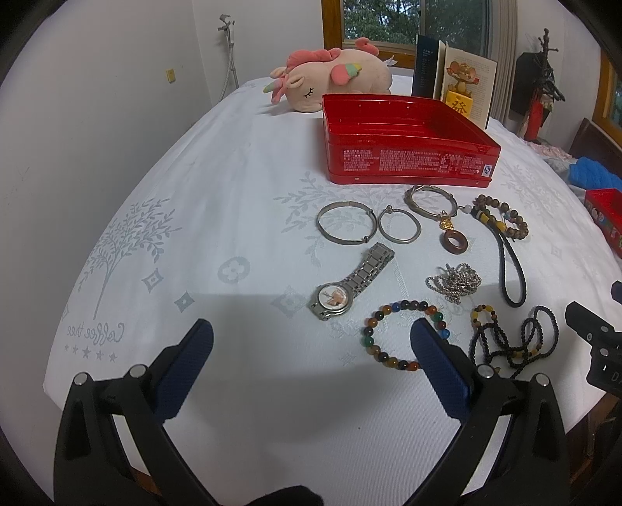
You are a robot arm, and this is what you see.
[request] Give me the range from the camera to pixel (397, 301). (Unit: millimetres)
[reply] 187 mm.
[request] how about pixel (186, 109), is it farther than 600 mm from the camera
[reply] Yes.
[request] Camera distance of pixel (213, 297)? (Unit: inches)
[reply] 8.1 in.
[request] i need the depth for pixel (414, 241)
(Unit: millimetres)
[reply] 225 mm.
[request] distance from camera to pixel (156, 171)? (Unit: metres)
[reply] 0.404 m.
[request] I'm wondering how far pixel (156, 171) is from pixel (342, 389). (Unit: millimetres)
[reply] 510 mm.
